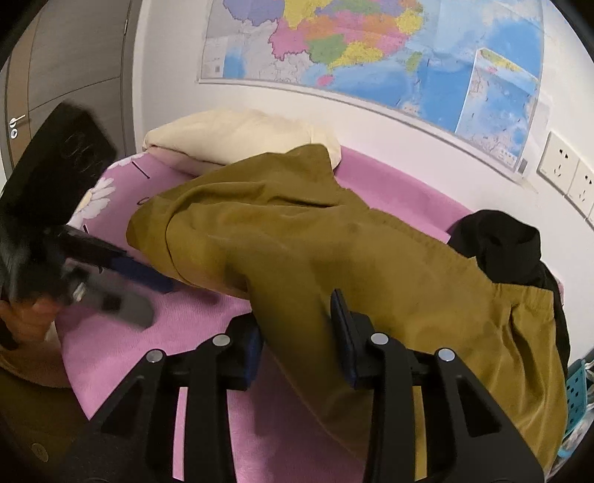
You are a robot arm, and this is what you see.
Say the depth of the spot at pixel (x=133, y=143).
About 102.6 centimetres

What's the as-the-crow-flies distance from the spot at pixel (x=126, y=258) to the spot at pixel (x=104, y=247)?
About 2.3 centimetres

Check: the spot at pixel (x=387, y=353) nearer than 3 centimetres to camera? Yes or no?
No

Say whether the spot at pixel (x=339, y=193) is located less than 10 centimetres from the camera that shot this. Yes or no?
No

The spot at pixel (x=237, y=148) closer than 44 centimetres to the lens? Yes or no?
Yes

How far from the camera would you say the spot at pixel (x=104, y=247) is?
About 14.3 centimetres

Depth-wise, the spot at pixel (x=126, y=258) or the spot at pixel (x=263, y=55): which comes first?
The spot at pixel (x=126, y=258)

